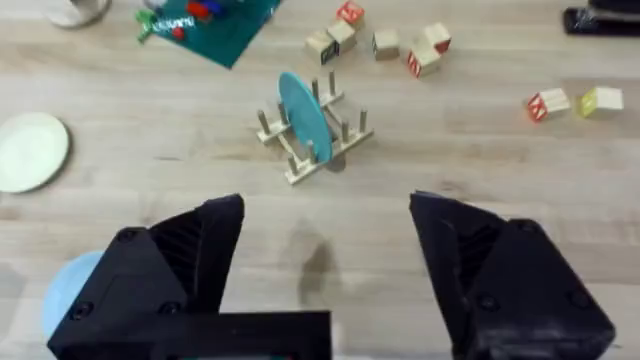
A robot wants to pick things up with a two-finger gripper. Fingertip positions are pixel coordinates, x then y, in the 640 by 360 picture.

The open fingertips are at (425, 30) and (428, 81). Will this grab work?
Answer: Yes

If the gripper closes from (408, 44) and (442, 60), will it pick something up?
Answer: Yes

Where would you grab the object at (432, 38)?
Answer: [[406, 46], [445, 62]]

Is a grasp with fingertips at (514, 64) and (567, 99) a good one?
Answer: No

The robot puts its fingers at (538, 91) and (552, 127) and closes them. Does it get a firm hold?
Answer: Yes

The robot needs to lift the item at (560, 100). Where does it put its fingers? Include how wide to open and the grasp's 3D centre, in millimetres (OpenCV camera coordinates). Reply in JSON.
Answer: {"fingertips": [[515, 94], [572, 127]], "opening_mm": 82, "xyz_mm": [289, -84, 481]}

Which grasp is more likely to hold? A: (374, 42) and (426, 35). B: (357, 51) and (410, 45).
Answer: B

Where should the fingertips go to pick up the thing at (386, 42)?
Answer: [[365, 52], [403, 46]]

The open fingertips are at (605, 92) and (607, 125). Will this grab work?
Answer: Yes

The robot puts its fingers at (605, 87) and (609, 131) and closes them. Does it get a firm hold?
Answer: Yes

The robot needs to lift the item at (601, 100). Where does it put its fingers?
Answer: [[583, 91], [587, 120]]

